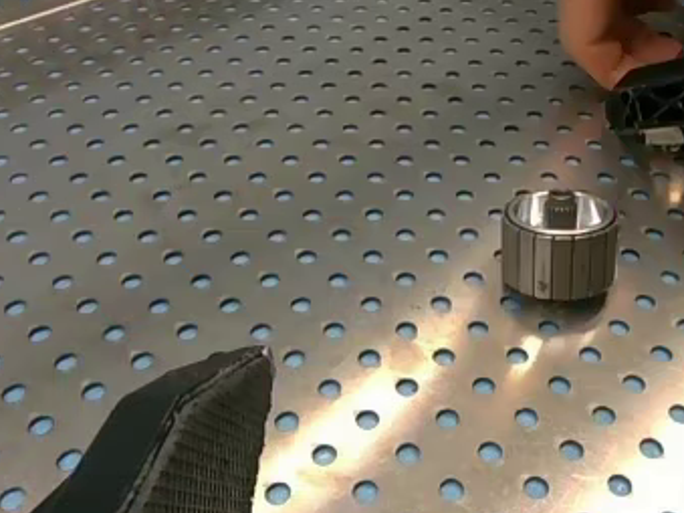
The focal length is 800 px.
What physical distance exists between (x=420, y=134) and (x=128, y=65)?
0.427ft

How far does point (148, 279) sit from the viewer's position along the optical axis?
253 mm

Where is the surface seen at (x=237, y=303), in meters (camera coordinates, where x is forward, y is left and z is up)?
(0.246, 0.031, -0.014)

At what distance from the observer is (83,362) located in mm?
231

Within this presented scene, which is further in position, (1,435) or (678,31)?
(678,31)

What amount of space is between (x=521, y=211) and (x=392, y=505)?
0.094 m

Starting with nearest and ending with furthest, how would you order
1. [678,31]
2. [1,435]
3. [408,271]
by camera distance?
[1,435]
[408,271]
[678,31]

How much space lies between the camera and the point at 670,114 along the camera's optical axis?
0.859 feet

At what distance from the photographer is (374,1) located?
0.377 m

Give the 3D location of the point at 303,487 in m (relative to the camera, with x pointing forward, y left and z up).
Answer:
(0.197, 0.009, -0.056)

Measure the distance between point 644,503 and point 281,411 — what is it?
0.096m

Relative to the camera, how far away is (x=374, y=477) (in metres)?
0.197

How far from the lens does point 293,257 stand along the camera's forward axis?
256 mm

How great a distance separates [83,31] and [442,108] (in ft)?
0.551

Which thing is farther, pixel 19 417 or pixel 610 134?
pixel 610 134

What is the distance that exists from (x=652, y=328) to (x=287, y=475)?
0.367 ft

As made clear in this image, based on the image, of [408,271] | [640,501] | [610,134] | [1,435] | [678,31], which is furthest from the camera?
[678,31]

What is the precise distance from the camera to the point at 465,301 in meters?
0.237

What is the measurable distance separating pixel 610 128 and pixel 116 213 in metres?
0.182

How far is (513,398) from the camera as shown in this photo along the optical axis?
0.692ft

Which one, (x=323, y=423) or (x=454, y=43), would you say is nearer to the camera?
(x=323, y=423)

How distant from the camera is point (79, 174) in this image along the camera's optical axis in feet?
0.963

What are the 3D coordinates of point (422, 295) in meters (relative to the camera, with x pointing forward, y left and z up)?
(0.240, -0.025, -0.012)
